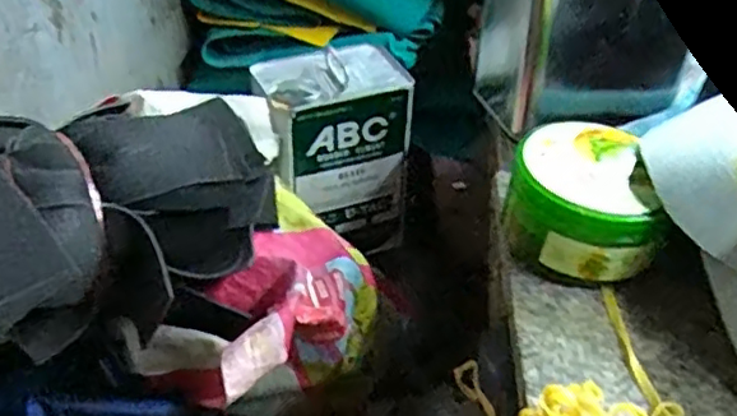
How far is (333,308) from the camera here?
1.866 ft

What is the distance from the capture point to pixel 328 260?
2.047 feet

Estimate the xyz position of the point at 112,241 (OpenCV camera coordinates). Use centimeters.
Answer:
(-19.5, 2.6, 55.7)

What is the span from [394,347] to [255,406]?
62.6 centimetres

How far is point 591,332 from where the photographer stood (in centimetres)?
42.4

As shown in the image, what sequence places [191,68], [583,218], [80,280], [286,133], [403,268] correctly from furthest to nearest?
[403,268] > [191,68] > [286,133] > [80,280] > [583,218]

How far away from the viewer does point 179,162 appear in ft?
1.846

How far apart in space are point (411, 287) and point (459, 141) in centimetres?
27.1

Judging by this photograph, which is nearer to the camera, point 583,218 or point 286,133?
point 583,218

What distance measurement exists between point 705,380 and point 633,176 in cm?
12.3

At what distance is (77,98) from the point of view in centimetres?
76.9

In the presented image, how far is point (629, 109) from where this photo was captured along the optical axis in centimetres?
62.2

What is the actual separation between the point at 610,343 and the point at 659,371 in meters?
0.030

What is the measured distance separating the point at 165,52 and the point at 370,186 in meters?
0.350

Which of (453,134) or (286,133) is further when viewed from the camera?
(453,134)

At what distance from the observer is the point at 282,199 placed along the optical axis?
641 mm

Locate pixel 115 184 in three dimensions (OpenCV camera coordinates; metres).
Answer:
(-0.188, -0.018, 0.542)

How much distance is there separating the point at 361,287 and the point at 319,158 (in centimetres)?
17.3

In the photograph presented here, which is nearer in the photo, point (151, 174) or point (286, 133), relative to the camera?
point (151, 174)

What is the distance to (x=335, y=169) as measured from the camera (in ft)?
2.535

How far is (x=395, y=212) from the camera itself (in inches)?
33.35

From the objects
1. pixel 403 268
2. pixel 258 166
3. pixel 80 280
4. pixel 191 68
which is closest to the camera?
pixel 80 280

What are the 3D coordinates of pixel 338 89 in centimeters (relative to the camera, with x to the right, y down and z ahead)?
(-3.1, -12.2, 75.5)
